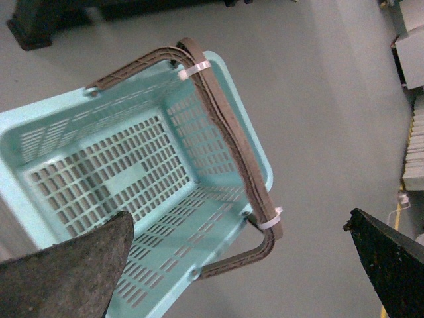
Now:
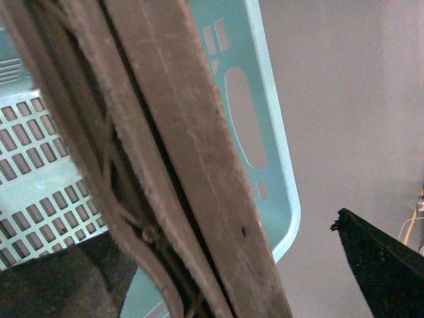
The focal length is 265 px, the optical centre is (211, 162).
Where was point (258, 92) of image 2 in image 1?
[236, 110]
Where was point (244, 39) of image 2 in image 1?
[224, 87]
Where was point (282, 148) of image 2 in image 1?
[253, 135]
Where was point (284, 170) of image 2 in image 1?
[256, 146]
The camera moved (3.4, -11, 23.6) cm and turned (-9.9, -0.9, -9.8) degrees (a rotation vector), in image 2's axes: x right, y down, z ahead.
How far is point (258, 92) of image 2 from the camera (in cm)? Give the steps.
Match in image 1: (236, 110)
Lens distortion: small
Without the rotation = (236, 110) rotated by (9.9, 0.9, 9.8) degrees = (255, 66)
Disparity in y = 66 - 92 = -26 px
Pixels from centre = 66 - 162 = -96 px
Depth = (focal length * move down - pixels from centre * move ahead) / disparity = (265 * (-11) - (-96) * 23.6) / (-26) = (-2915 - (-2265.6)) / (-26) = -649.4 / (-26) = 25.0 cm
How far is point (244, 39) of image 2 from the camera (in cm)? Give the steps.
Match in image 1: (224, 87)
Lens distortion: small
Without the rotation = (224, 87) rotated by (9.9, 0.9, 9.8) degrees = (247, 39)
Disparity in x = 247 - 244 = 3 px, too small to triangulate
Estimated depth ≈ 23.0 cm
